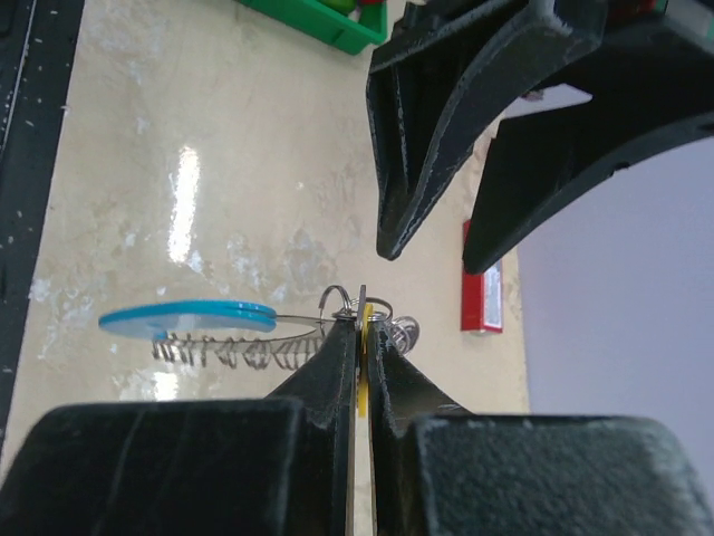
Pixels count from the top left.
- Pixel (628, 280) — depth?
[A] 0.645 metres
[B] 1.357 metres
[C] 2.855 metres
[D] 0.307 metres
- [A] 0.645 metres
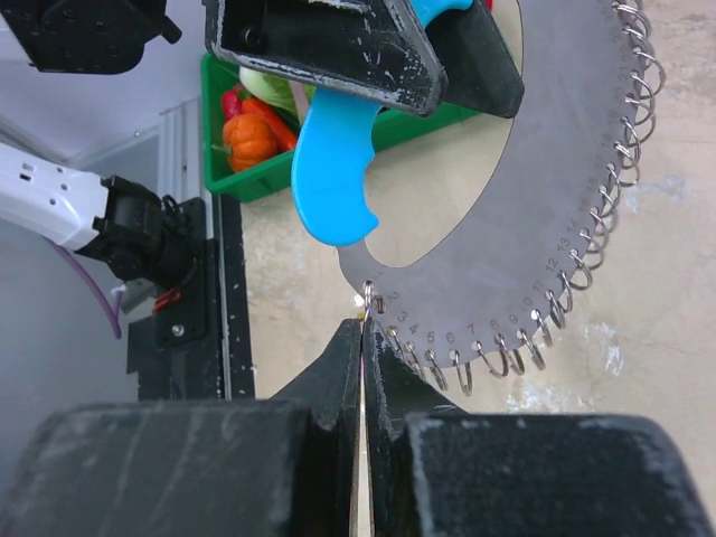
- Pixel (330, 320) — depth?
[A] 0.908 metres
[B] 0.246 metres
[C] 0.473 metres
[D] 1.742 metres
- [C] 0.473 metres
